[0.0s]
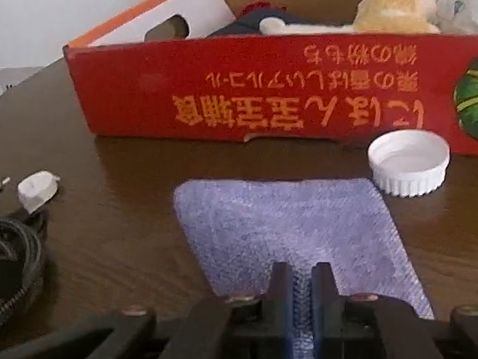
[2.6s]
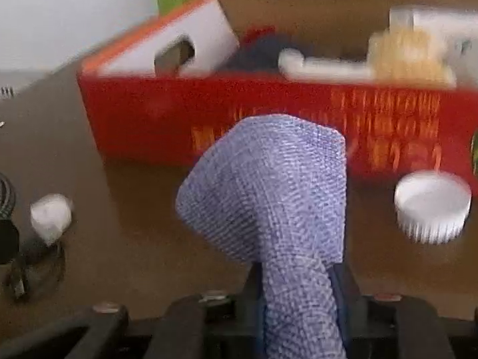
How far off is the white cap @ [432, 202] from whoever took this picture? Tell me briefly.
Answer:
10.1 inches, roughly.
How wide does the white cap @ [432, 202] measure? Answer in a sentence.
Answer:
It measures about 1.6 inches.
